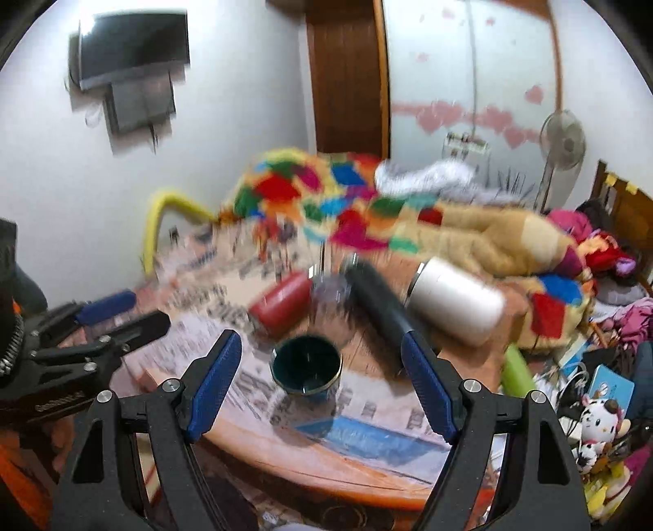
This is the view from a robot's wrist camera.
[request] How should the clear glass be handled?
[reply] Grip it gently around its sides and keep it upright, since it could break.
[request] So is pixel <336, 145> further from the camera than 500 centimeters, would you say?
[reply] No.
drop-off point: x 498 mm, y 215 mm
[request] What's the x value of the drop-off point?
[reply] 498 mm
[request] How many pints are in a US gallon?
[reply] There are 8 US pints in a US gallon.
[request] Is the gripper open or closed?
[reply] It's open.
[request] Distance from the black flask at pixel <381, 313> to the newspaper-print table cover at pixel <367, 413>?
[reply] Approximately 13.0 centimeters.
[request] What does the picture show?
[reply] A gripper reaches towards cups and flasks on a round table in a cluttered bedroom, with a colourful blanket behind them.
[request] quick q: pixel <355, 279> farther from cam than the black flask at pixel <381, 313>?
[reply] Yes.
